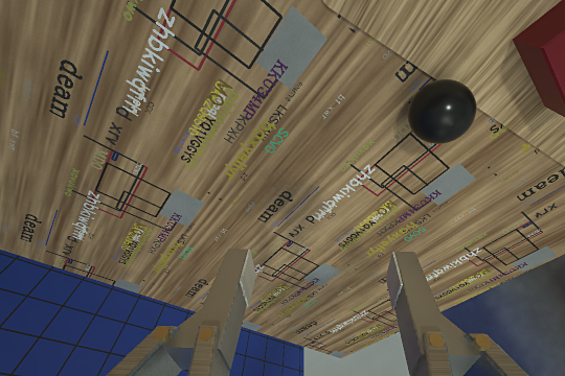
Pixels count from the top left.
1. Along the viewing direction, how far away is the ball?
5.4 in.
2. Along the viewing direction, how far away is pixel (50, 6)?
5.3 in.
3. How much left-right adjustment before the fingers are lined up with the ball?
Right by 2.4 in.
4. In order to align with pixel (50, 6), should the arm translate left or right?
Left.
